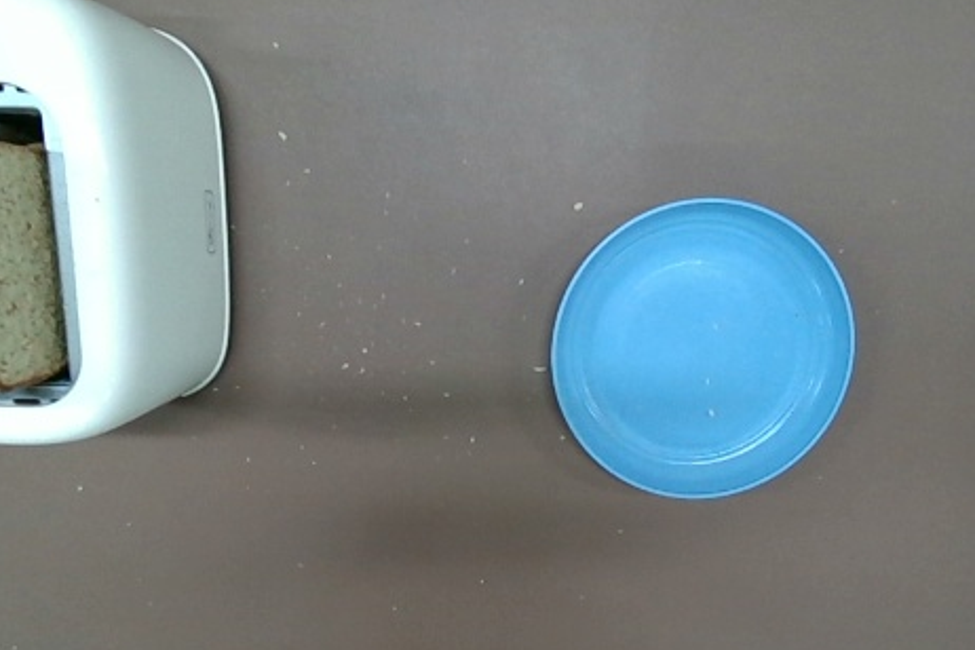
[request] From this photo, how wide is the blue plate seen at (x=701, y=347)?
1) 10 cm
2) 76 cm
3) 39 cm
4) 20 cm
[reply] 4
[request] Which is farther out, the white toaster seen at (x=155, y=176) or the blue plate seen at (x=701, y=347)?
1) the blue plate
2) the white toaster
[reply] 1
